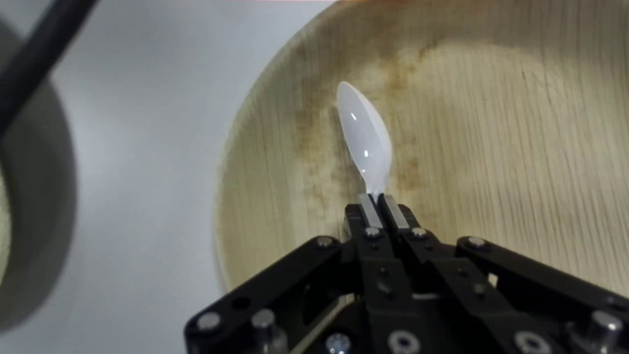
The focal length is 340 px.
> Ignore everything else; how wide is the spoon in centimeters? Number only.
2.2
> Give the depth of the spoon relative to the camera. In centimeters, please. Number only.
17.2
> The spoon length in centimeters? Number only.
5.7
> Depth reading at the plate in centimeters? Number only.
19.2
